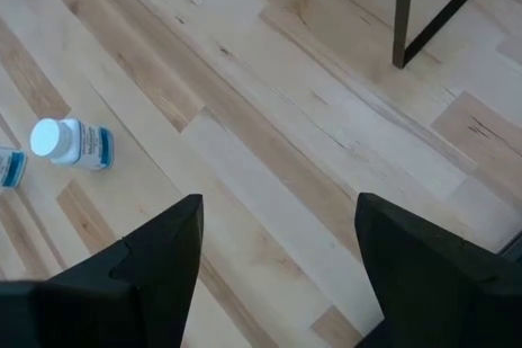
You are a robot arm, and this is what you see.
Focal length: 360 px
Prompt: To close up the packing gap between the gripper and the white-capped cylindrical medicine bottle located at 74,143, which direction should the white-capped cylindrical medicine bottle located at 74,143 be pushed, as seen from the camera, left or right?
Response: right

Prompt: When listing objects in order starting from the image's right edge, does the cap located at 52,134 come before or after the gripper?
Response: after

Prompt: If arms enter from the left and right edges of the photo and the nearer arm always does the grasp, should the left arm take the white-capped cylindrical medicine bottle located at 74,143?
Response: yes

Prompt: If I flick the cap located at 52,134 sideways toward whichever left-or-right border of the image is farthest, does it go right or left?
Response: right

